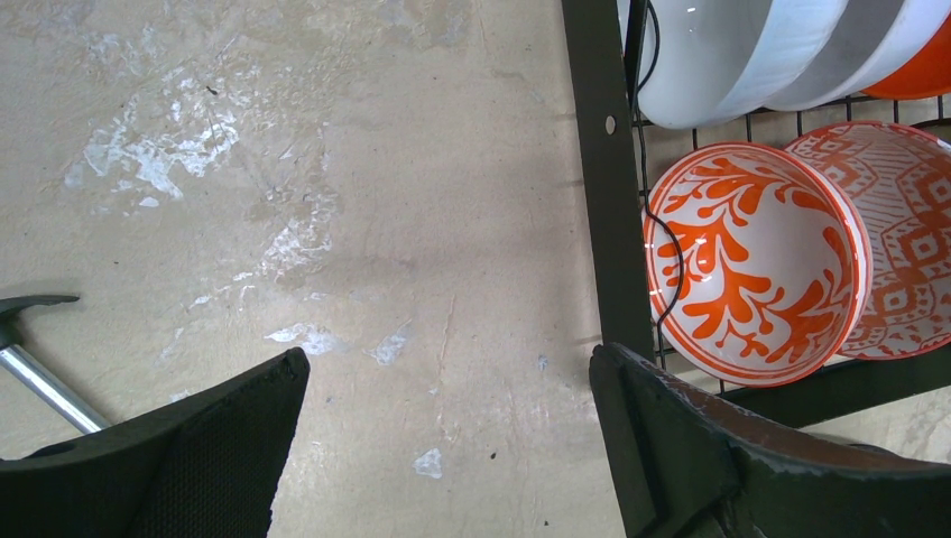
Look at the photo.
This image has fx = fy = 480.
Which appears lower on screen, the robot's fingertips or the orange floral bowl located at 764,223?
The robot's fingertips are lower in the picture.
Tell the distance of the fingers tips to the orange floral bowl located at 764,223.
Looks like 19.2 cm.
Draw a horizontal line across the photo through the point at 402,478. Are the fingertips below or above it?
The fingertips appear above the point at 402,478 in the photo.
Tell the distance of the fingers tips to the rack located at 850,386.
Looks like 24.4 cm.
